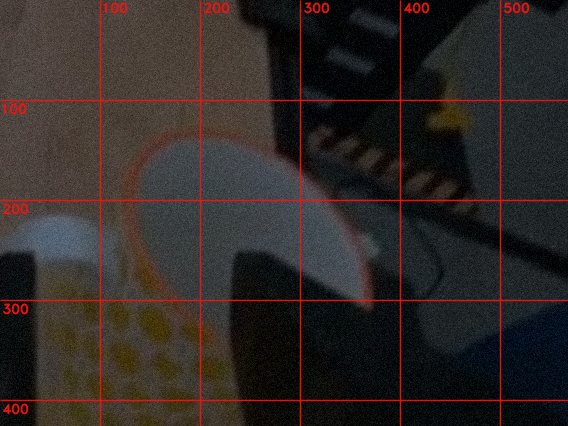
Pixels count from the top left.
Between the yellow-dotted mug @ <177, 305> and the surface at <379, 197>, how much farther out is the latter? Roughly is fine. Around 190 centimeters
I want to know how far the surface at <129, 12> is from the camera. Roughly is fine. Around 51 centimeters
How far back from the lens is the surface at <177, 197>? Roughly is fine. Around 31 centimeters
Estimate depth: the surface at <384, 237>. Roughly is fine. Around 209 centimeters
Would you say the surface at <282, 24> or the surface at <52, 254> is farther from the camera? The surface at <282, 24>
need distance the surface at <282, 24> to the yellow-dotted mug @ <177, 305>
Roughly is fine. Around 35 centimeters
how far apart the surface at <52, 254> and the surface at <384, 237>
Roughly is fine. Around 185 centimeters
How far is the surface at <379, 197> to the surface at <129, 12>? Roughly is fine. Around 167 centimeters
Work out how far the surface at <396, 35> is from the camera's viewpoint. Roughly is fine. Around 81 centimeters
